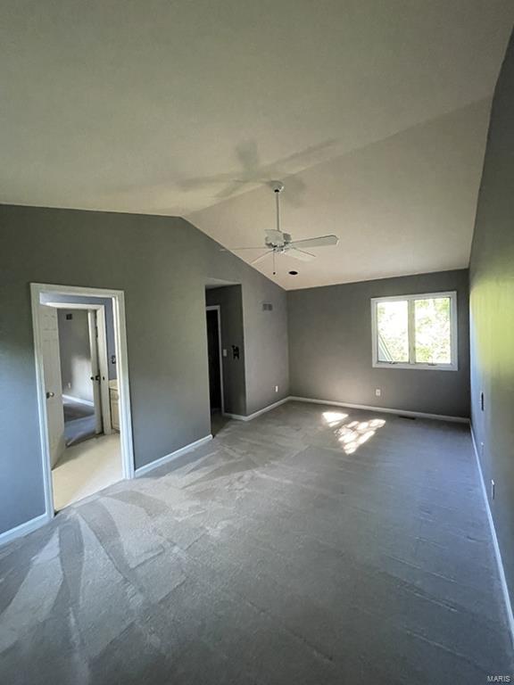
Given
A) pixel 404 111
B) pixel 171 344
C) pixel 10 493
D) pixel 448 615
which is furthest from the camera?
pixel 171 344

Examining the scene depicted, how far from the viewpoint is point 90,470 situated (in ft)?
11.5

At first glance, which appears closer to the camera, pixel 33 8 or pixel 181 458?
pixel 33 8

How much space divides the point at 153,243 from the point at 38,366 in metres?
1.82

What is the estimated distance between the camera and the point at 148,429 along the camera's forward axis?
346 cm

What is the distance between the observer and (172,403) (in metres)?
3.75

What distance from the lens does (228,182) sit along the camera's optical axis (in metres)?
2.80

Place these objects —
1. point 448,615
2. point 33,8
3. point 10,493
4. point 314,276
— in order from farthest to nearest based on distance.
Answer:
point 314,276 → point 10,493 → point 448,615 → point 33,8

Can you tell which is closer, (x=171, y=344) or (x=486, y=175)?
(x=486, y=175)

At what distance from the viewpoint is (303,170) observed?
9.02ft

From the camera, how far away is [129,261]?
3.29 metres

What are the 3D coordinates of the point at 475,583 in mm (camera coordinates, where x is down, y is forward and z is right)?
(1482, 1827, 1340)

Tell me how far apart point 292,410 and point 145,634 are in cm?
432

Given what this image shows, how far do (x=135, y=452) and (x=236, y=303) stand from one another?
2857 mm

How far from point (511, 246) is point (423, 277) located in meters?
3.87

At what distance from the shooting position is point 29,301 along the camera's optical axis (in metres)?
2.48

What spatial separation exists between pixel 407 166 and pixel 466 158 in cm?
43

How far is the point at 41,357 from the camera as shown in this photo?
8.27 feet

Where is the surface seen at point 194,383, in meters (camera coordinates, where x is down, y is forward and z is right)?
(0.55, 4.06, -0.86)

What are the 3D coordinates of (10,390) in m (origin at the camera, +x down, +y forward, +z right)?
(0.38, 2.37, -1.96)

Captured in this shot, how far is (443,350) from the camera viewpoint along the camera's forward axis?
4.86 m

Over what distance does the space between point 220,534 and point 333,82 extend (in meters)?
3.08
